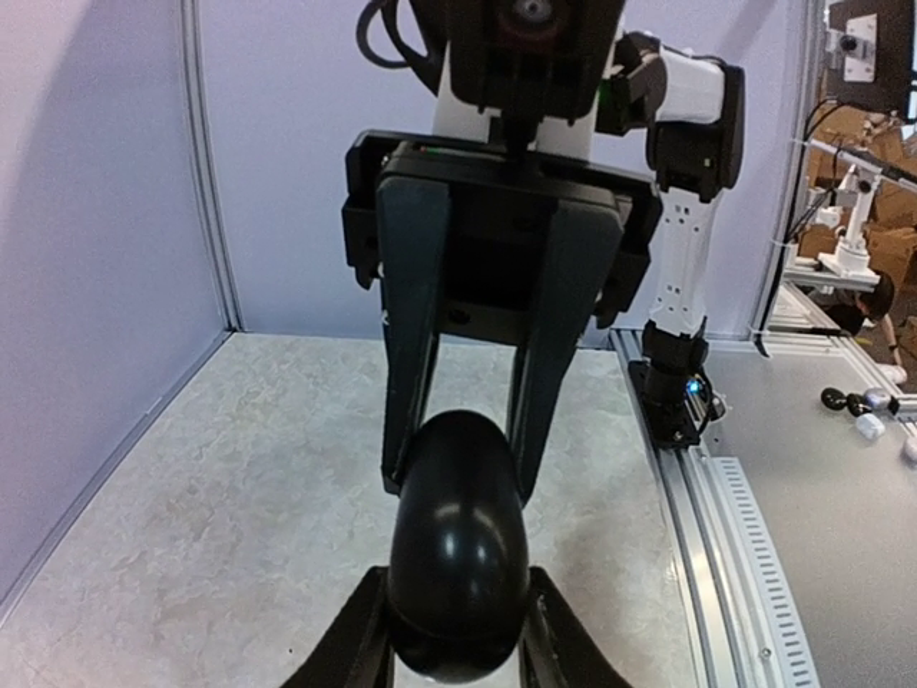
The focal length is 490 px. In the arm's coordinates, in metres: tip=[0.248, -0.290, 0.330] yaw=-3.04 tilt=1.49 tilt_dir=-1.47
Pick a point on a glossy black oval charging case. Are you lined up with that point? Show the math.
Glossy black oval charging case: at (459, 545)
Where the gripper would land if lowered straight down: (456, 589)
Error right in the picture ≈ 0.000 m
Error up in the picture ≈ -0.007 m (measured in the arm's xy plane; from this camera angle, the point appears above the landing spot)
Picture right, in the arm's axes = (cos(yaw), sin(yaw)) = (cos(-3.04), sin(-3.04)) = (-0.995, -0.101)
Picture up, in the arm's axes = (-sin(yaw), cos(yaw)) = (0.101, -0.995)
Move = error right × picture right + error up × picture up = 0.000 × (-0.995, -0.101) + (-0.007) × (0.101, -0.995) = (-0.001, 0.007) m
New position = tip + move = (0.248, -0.290) + (-0.001, 0.007) = (0.247, -0.283) m
Distance to move = √((-0.001)² + 0.007²) = 0.007 m
Lined up (within 0.02 m)? 0.007 < 0.02, so yes
